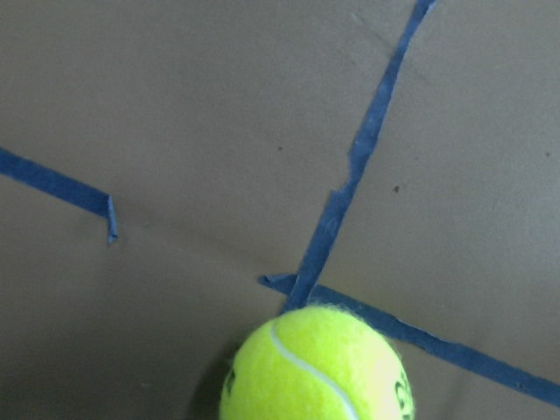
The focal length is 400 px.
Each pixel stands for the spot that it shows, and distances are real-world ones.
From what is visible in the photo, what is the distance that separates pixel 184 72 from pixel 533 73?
6.23 inches

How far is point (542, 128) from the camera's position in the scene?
0.614 feet

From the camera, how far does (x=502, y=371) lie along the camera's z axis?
0.619 ft

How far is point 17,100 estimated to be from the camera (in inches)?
6.58

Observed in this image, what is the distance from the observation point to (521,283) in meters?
0.189

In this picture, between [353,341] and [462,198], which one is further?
[462,198]

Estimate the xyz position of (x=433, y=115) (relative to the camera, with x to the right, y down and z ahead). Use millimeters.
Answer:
(69, -42, 182)

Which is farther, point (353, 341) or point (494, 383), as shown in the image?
point (494, 383)

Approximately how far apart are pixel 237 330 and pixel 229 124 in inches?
3.54

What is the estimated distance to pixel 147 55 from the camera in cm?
17.1

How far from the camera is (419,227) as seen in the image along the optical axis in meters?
0.184

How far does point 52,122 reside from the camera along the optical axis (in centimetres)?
16.9

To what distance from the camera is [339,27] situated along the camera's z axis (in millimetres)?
178

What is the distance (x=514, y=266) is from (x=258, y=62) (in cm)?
14.9

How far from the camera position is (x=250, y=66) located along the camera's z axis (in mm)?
175

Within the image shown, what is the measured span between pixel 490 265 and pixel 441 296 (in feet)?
0.089

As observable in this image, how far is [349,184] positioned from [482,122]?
0.068 meters

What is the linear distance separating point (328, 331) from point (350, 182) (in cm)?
7.2

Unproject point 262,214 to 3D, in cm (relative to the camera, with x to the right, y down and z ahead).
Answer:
(-0.8, 0.3, 17.7)

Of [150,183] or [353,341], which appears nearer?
[353,341]

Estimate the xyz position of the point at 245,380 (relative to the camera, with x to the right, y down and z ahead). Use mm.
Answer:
(-12, 55, 131)
